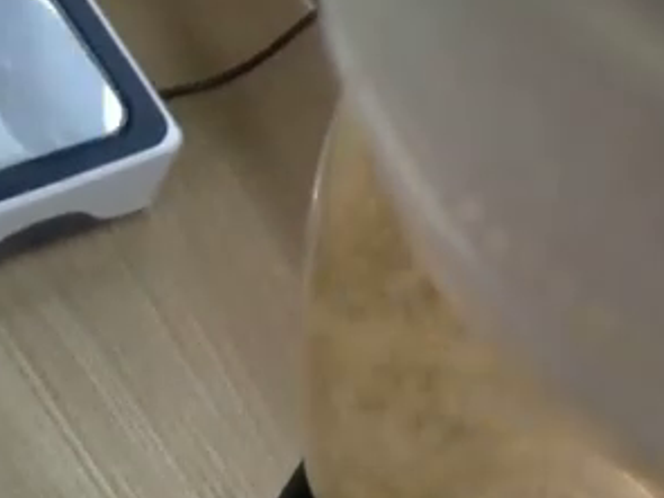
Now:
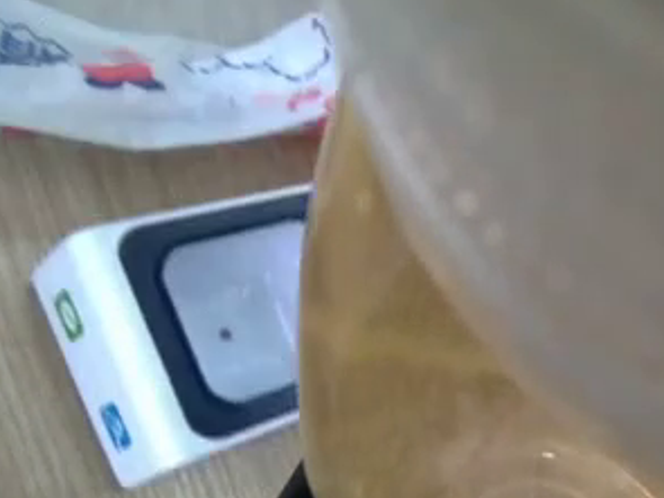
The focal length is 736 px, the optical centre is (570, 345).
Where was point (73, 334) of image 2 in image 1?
out of view
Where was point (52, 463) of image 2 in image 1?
out of view
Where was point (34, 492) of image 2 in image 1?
out of view
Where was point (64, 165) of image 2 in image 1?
out of view
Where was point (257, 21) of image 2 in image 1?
out of view
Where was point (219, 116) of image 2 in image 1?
out of view
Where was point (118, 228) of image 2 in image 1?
out of view
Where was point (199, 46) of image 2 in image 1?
out of view
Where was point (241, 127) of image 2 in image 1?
out of view
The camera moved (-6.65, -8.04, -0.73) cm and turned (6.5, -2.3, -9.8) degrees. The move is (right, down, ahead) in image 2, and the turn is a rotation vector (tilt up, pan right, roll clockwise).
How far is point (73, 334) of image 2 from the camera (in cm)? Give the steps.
Same point in image 1: out of view, so can't triangulate
Depth by eye ≈ 27.5 cm
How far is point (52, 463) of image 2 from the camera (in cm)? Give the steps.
Same point in image 1: out of view, so can't triangulate
Depth by eye ≈ 27.9 cm
